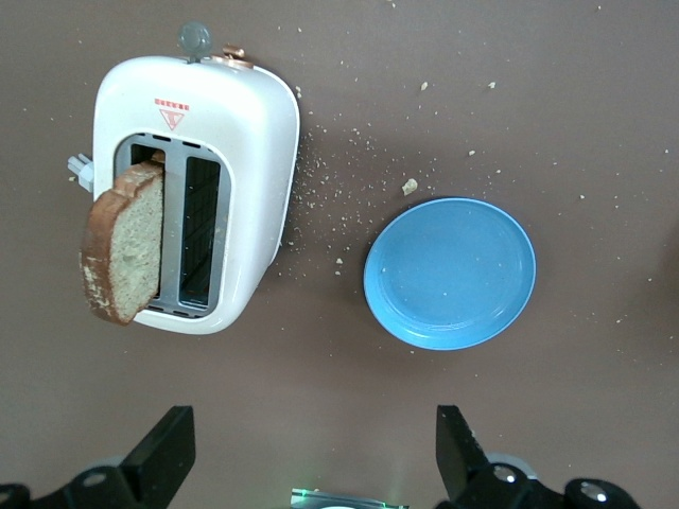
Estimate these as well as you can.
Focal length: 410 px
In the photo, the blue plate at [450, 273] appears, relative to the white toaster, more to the right.
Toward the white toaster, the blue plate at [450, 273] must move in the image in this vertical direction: up.
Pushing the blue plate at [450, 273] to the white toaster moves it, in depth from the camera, closer
